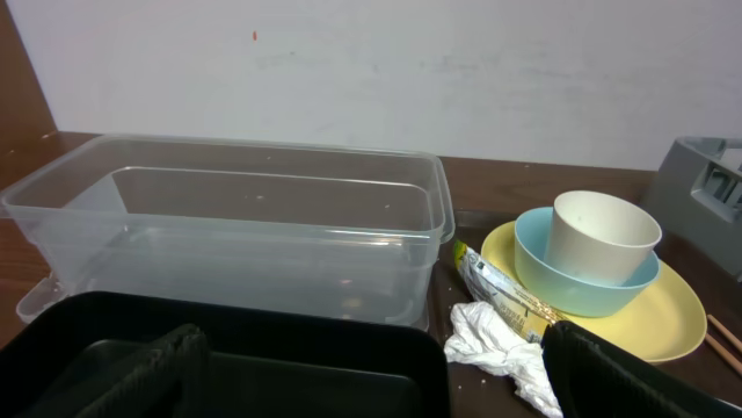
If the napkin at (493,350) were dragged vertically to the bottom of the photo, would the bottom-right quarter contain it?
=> yes
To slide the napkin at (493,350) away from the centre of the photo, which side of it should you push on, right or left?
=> left
